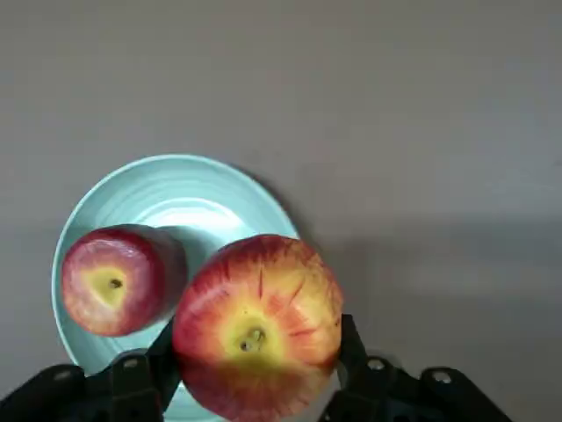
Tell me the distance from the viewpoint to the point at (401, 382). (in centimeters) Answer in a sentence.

Seen from the camera, the point at (401, 382) lies at a depth of 10.1 cm.

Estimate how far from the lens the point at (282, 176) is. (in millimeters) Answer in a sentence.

The range from the camera to the point at (282, 176) is 258 mm.

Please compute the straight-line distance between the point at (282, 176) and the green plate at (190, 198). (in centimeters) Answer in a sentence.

Taking depth into account, the point at (282, 176) and the green plate at (190, 198) are 7.1 cm apart.

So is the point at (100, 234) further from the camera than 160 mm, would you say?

Yes

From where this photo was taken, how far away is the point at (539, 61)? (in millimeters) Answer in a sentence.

The point at (539, 61) has a depth from the camera of 232 mm.

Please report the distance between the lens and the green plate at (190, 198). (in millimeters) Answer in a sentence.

The distance from the camera to the green plate at (190, 198) is 255 mm.

